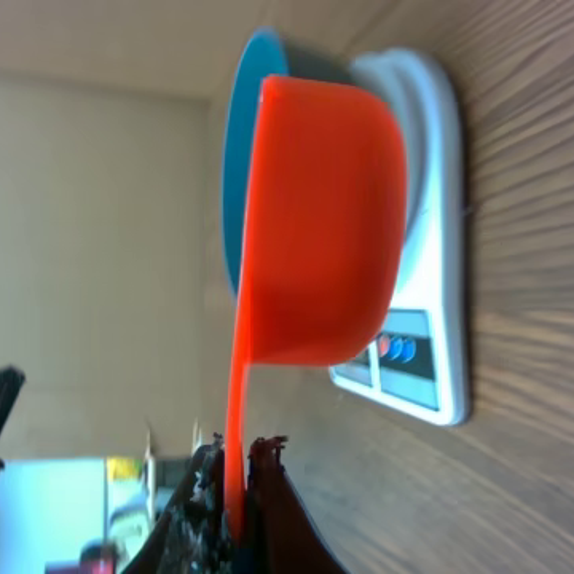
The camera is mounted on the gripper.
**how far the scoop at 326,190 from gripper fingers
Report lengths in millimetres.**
53 mm

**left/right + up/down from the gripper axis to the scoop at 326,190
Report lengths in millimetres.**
right by 14 mm and up by 48 mm

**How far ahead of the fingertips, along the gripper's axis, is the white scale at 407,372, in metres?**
0.179 m

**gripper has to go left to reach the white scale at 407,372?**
no

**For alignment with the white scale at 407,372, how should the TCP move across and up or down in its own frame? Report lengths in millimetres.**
right by 90 mm and down by 99 mm

